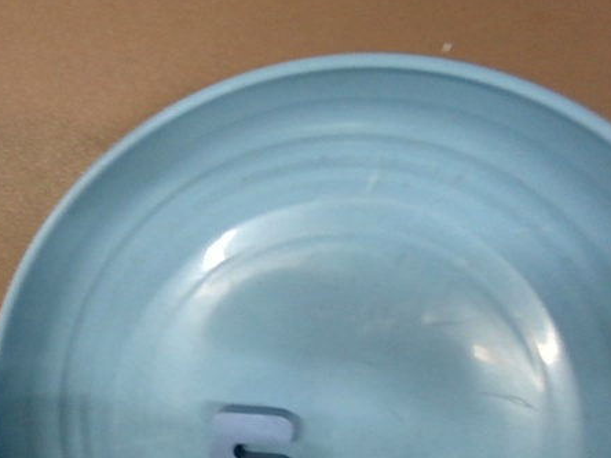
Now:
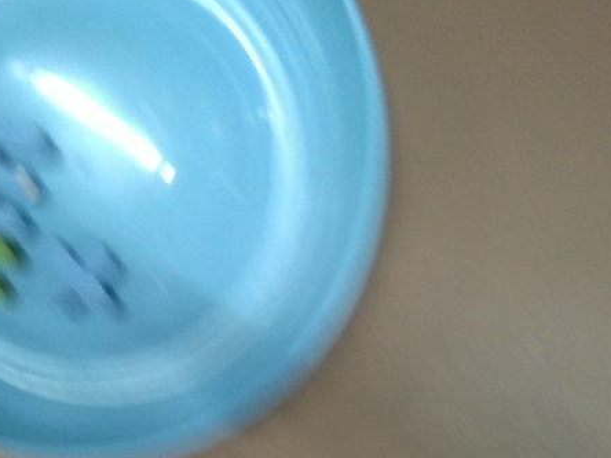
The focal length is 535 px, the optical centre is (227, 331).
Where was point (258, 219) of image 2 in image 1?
[572, 434]
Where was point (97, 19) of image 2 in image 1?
[310, 272]
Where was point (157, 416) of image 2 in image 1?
out of view
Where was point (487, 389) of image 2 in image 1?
out of view
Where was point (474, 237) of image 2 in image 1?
out of view
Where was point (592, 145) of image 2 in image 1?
out of view
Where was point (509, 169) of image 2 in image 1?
out of view
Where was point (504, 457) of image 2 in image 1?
out of view
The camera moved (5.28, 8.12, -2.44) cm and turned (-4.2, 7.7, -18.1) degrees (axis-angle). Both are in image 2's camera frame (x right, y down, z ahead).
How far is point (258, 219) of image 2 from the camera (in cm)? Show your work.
Match in image 1: (572, 434)
Lens distortion: small
Corrected for the turn = (572, 434) rotated by (4.2, -7.7, 18.1) degrees = (436, 471)
Shift in y = 471 - 219 = 252 px
Pixels from centre = 471 - 331 = 140 px
Depth = (focal length · move down - pixels from centre · move ahead) / shift = (535 · 8.12 - 140 · (-2.44)) / 252 = (4344.2 - (-341.6)) / 252 = 4685.8 / 252 = 18.6 cm
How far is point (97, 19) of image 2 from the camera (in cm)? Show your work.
Match in image 1: (310, 272)
Lens distortion: small
Corrected for the turn = (310, 272) rotated by (4.2, -7.7, 18.1) degrees = (259, 251)
Shift in y = 251 - 19 = 232 px
Pixels from centre = 251 - 331 = -80 px
Depth = (focal length · move down - pixels from centre · move ahead) / shift = (535 · 8.12 - (-80) · (-2.44)) / 232 = (4344.2 - 195.2) / 232 = 4149 / 232 = 17.9 cm
